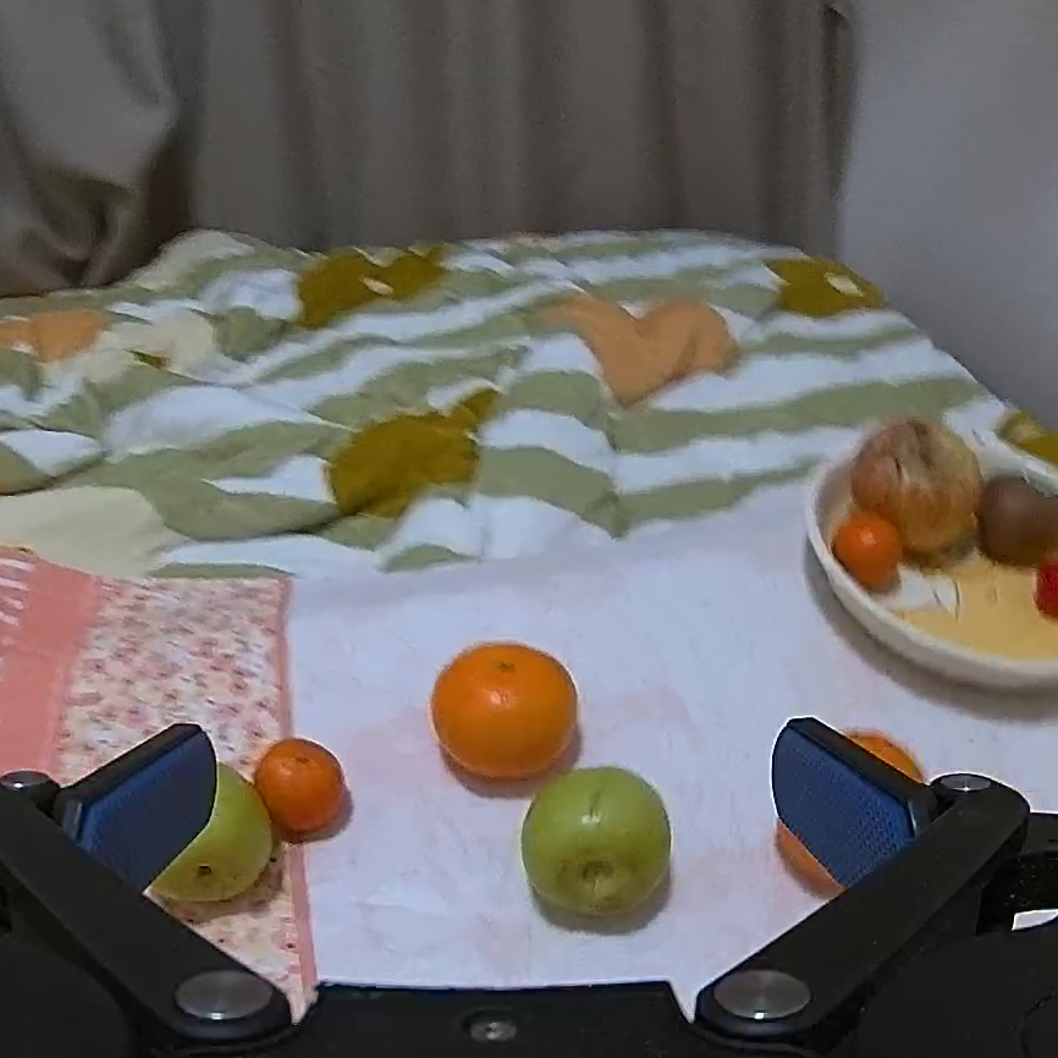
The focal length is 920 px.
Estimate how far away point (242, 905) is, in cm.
31.6
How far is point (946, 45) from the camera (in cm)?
107.3
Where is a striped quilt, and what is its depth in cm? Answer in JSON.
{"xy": [246, 404], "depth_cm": 94.8}
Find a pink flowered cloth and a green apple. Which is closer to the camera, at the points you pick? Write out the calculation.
Pink flowered cloth: pixel (49, 668), depth ≈ 41.7 cm
Green apple: pixel (599, 828), depth ≈ 29.3 cm
Depths: 29.3 < 41.7
Answer: green apple
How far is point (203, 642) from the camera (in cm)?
43.5
